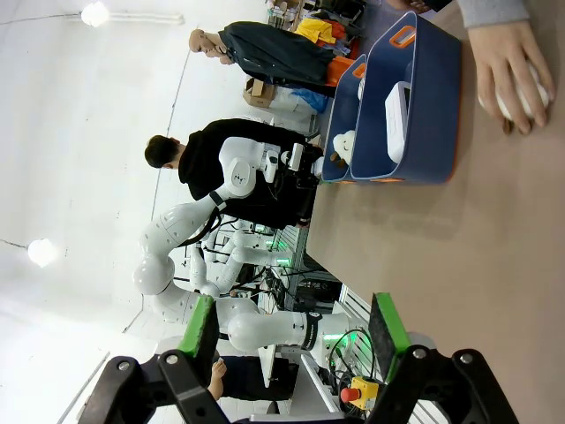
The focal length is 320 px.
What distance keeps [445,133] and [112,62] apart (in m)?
5.548

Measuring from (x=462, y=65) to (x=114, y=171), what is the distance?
5040 mm

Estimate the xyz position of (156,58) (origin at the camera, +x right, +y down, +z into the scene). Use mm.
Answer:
(-2125, -2674, 4573)

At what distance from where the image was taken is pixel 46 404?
2020 mm

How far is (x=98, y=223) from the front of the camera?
14.495 ft

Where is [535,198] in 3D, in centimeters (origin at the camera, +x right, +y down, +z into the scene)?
(26.9, -2.2, 26.5)

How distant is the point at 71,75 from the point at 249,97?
3.165 metres

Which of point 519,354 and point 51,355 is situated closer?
point 519,354

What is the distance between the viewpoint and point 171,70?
184.51 inches

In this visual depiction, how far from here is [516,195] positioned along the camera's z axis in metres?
0.295

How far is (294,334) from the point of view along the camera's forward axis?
3.165 feet

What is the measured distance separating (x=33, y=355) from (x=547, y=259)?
4.245 metres

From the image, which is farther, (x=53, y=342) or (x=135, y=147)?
(x=135, y=147)

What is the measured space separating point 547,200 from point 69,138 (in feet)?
18.148

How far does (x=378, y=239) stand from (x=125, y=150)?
4851mm

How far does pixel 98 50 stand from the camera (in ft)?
13.766

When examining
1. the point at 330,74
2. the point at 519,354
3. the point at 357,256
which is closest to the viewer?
the point at 519,354

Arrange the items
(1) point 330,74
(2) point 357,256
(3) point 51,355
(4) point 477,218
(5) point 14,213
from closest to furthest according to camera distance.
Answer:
(4) point 477,218
(2) point 357,256
(1) point 330,74
(3) point 51,355
(5) point 14,213

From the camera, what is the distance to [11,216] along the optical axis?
3827 mm

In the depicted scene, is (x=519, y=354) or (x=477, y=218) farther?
(x=477, y=218)

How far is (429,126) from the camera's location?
0.399m

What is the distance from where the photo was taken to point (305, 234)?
2.064 metres

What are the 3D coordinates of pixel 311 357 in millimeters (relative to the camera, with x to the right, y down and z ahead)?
(113, 570, 1223)
